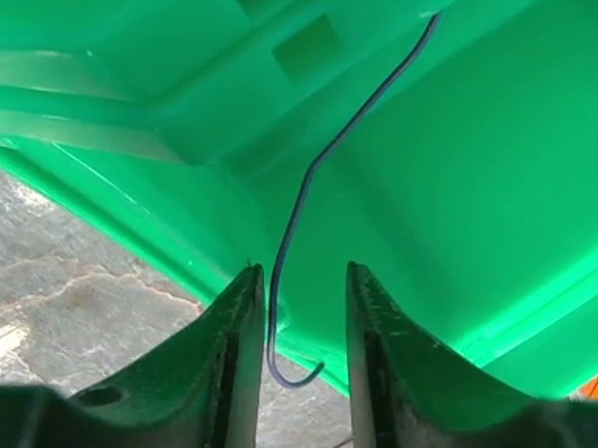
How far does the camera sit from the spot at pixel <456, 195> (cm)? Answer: Its depth is about 16.6cm.
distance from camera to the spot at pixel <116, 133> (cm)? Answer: About 6.7cm from the camera.
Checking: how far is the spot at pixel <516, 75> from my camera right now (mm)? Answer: Estimated at 175mm.
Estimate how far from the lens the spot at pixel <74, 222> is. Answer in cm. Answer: It's 17.3cm away.
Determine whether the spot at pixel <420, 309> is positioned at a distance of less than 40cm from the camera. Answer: yes
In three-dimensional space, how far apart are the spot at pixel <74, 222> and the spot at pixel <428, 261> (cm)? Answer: I'd say 9.9cm.
